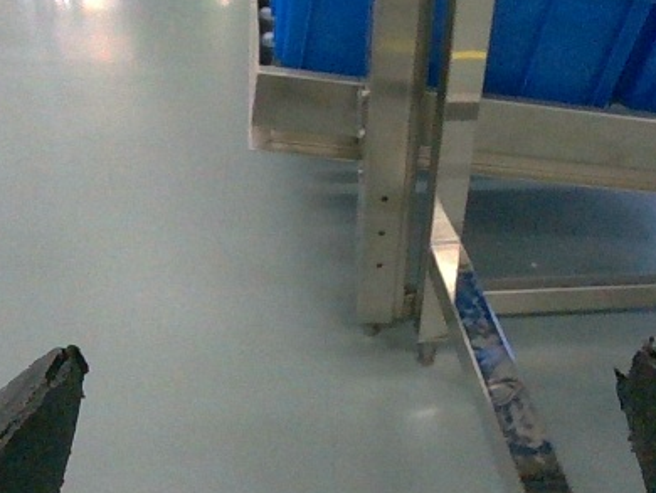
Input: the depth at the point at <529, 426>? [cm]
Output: 60.1 cm
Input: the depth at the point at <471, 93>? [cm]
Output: 74.4 cm
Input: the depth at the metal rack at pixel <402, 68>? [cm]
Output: 77.8 cm
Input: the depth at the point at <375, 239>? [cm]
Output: 90.3 cm
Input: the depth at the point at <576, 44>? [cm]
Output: 89.1 cm
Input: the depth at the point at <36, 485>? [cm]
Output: 8.7 cm
